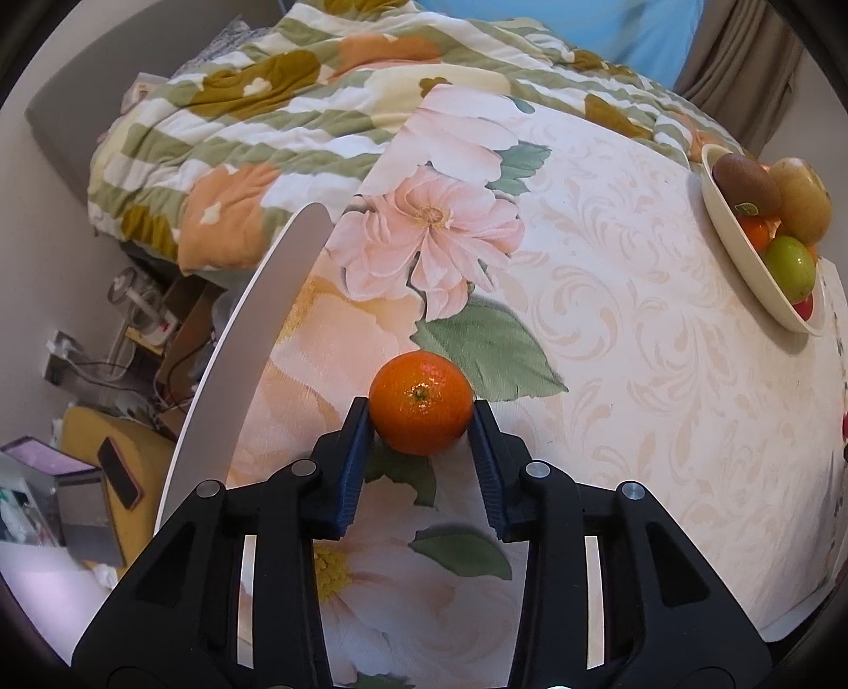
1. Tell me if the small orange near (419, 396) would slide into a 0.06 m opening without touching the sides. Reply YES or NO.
YES.
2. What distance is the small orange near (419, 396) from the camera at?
~0.101 m.
